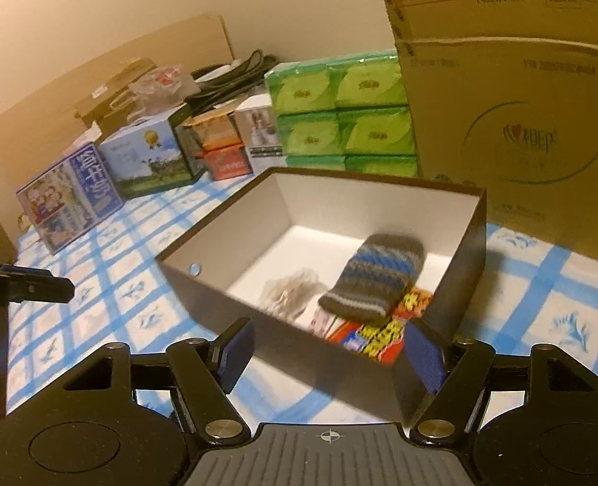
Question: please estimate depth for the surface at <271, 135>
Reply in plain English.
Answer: About 73.0 cm.

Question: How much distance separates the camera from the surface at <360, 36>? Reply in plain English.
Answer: Around 111.1 cm.

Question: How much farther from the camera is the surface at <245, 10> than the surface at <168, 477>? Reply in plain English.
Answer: It's 145.9 cm deeper.

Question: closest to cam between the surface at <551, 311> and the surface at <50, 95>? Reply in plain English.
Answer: The surface at <551, 311> sits closer.

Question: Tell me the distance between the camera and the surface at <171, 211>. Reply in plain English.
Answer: 86.2 cm.

